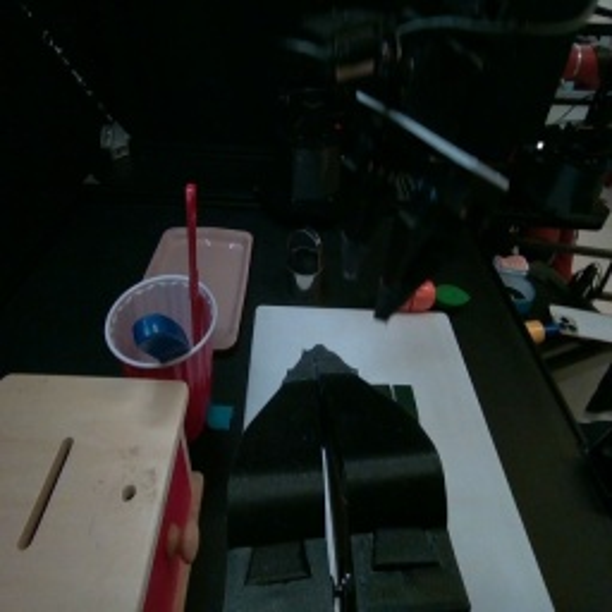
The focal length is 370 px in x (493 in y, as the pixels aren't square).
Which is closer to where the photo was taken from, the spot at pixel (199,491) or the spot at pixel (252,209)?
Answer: the spot at pixel (199,491)
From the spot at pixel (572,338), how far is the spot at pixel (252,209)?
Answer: 75.4cm
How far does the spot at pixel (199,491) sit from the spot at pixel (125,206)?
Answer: 50.8cm
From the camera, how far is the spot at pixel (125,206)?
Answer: 70.2cm
